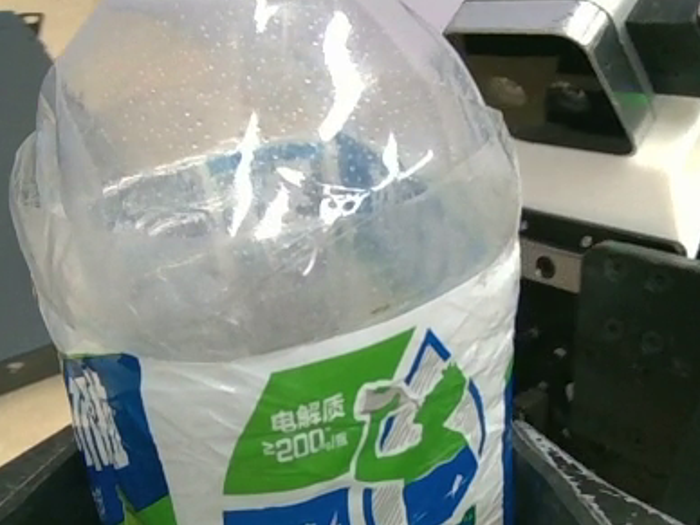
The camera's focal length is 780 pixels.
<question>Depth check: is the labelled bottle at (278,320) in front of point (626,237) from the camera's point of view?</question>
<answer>Yes.</answer>
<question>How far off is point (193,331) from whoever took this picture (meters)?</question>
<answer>0.081 meters.</answer>
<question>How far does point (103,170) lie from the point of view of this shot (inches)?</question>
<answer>3.3 inches.</answer>
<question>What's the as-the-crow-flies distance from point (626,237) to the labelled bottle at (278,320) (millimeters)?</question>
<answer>126 millimeters.</answer>
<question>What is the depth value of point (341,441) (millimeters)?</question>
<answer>88 millimeters.</answer>
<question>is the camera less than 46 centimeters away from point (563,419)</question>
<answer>Yes.</answer>
